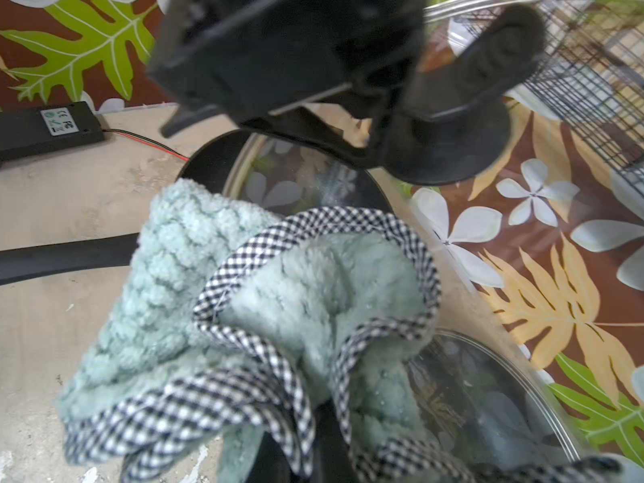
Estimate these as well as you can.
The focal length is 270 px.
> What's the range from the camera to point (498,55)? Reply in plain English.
Around 11.3 centimeters.
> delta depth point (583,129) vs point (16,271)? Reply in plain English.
The gap is 19.0 centimeters.
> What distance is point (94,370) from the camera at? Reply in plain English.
Depth: 7.1 centimeters.
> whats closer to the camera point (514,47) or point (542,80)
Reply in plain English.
Should be point (514,47).
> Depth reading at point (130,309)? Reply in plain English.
It's about 7.7 centimeters away.
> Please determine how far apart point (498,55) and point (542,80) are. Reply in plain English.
Somewhere around 38.5 centimeters.
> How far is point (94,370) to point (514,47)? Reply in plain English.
The distance is about 17.4 centimeters.
